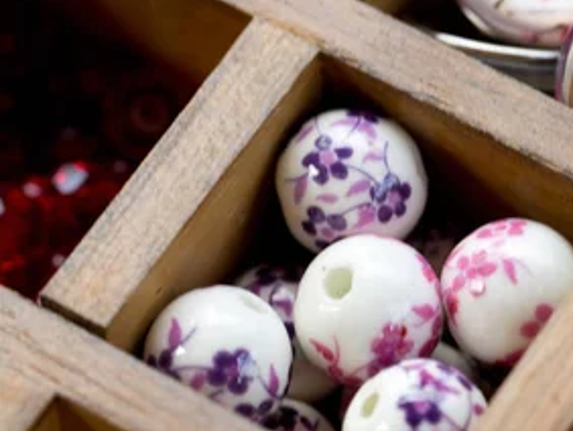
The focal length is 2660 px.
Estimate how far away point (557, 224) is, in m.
0.214
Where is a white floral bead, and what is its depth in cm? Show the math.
Pixel: (350, 179)
Edges: (277, 188), (425, 171)
Apparent span = sqrt((425 - 277)**2 + (188 - 171)**2) = 149 px
Real span ~ 1.2 cm
Distance from the camera = focal length * real span / apparent span = 2660 * 1.2 / 149 = 21.4 cm
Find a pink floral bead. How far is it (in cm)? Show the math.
Pixel: (366, 308)
Edges: (301, 346), (431, 269)
Apparent span = sqrt((431 - 301)**2 + (346 - 269)**2) = 151 px
Real span ~ 1.2 cm
Distance from the camera = focal length * real span / apparent span = 2660 * 1.2 / 151 = 21.1 cm
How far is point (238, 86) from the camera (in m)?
0.211
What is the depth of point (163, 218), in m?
0.205
